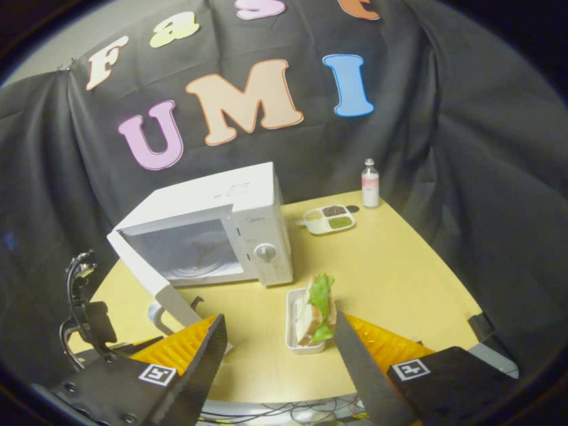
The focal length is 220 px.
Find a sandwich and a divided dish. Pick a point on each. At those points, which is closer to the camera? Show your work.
Sandwich: pixel (317, 304), depth ~ 32.5 cm
Divided dish: pixel (328, 219), depth ~ 71.9 cm
Compare the depths: 32.5 < 71.9
Closer: sandwich
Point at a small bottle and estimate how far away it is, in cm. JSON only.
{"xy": [370, 183], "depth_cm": 67.2}
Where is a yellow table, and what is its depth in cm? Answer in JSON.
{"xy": [385, 283], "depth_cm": 45.5}
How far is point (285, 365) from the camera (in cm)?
34.3
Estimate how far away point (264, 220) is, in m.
0.418
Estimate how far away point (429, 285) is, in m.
0.406
